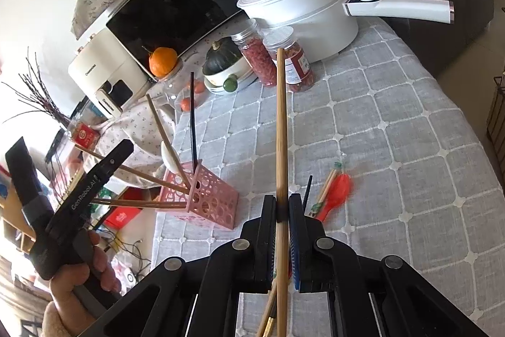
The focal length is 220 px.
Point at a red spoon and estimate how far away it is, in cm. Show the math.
Pixel: (340, 187)
Edges: (327, 215), (347, 174)
Apparent span = √((347 − 327)² + (215 − 174)²) = 46 px
Physical span ≈ 5.8 cm
Depth = focal length × physical span / apparent span = 220 × 5.8 / 46 = 27.7 cm
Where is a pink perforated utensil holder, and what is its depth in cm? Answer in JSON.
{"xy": [211, 200], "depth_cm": 28.9}
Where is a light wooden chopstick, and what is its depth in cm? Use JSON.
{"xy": [181, 170], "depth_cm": 28.0}
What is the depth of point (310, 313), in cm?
20.1
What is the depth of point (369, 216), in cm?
24.2
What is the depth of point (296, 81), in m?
0.395
